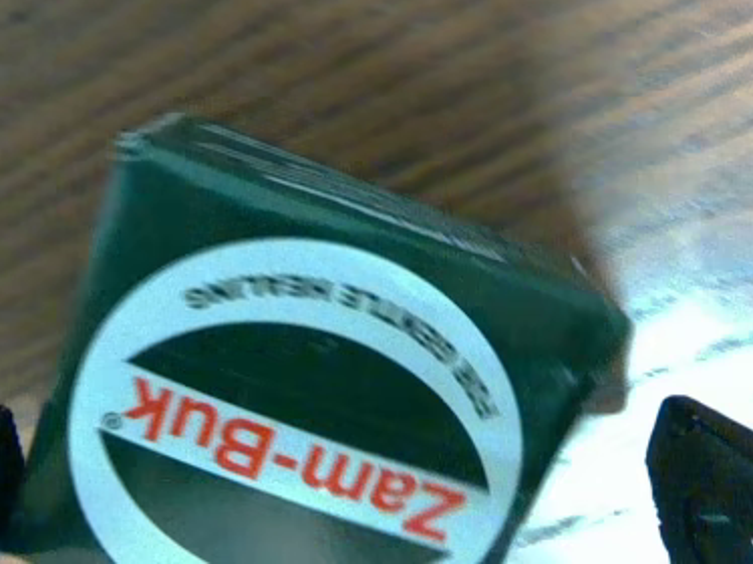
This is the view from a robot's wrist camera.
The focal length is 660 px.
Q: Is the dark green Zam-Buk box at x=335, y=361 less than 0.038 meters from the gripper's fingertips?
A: Yes
